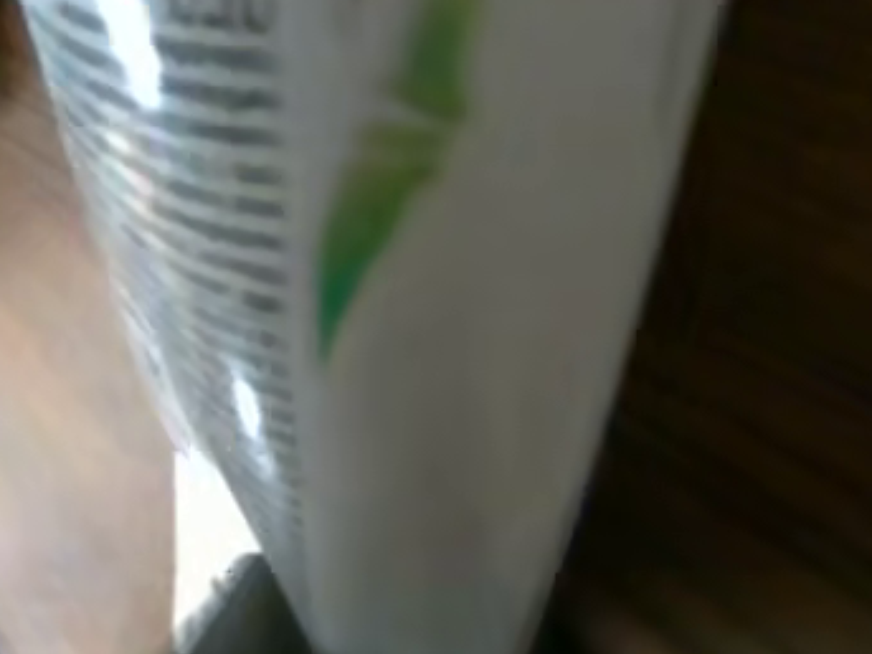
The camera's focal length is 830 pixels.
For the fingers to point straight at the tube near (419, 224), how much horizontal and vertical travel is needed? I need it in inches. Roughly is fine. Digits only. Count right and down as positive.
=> 0, -2
